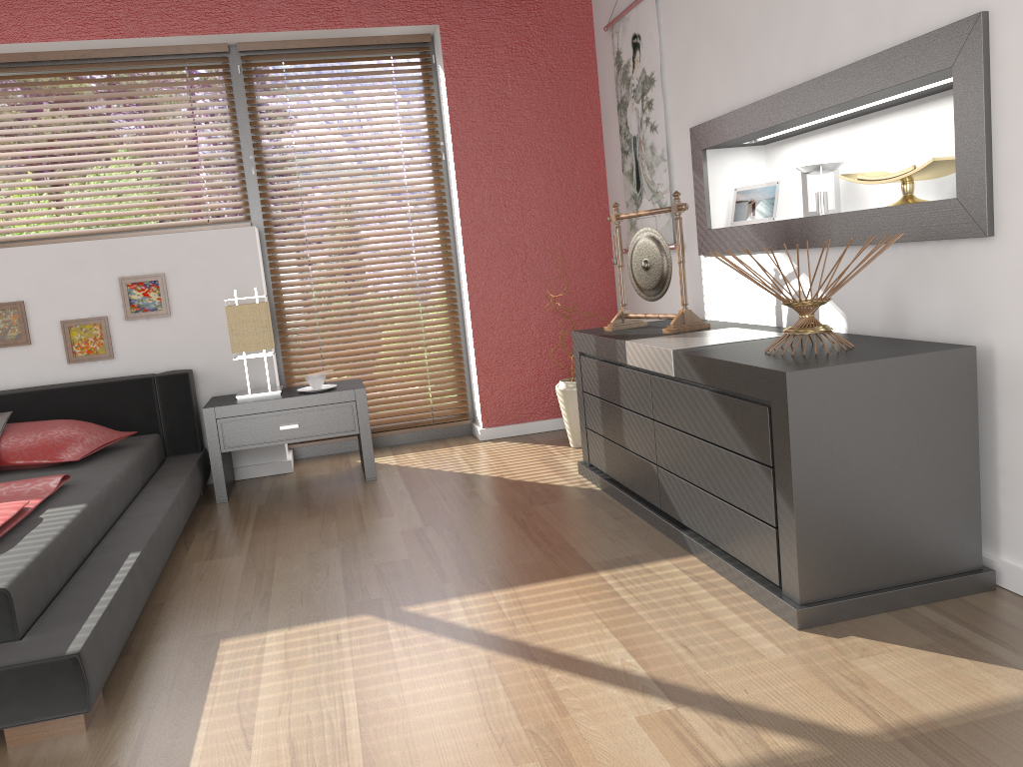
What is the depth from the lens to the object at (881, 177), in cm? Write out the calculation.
Edge pixels: (840, 178), (954, 157)
True size across the line of sight ≈ 33.2 cm
Size in pixels = √((954 − 840)² + (178 − 157)²) = 116 px
Focal length ≈ 890 px
Distance = focal length × true size ÷ size in pixels = 890 × 33.2 ÷ 116 = 254.7 cm
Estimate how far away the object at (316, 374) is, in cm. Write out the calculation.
Edge pixels: (302, 376), (333, 372)
True size across the line of sight ≈ 14.2 cm
Size in pixels = √((333 − 302)² + (376 − 372)²) = 31 px
Distance = focal length × true size ÷ size in pixels = 890 × 14.2 ÷ 31 = 407.7 cm
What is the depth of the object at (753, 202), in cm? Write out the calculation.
Edge pixels: (733, 202), (777, 202)
True size across the line of sight ≈ 16.8 cm
Size in pixels = 777 − 733 = 44 px
Distance = focal length × true size ÷ size in pixels = 890 × 16.8 ÷ 44 = 339.8 cm
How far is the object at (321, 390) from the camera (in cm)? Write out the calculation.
Edge pixels: (296, 391), (336, 386)
True size across the line of sight ≈ 18.4 cm
Size in pixels = √((336 − 296)² + (391 − 386)²) = 40 px
Distance = focal length × true size ÷ size in pixels = 890 × 18.4 ÷ 40 = 409.4 cm
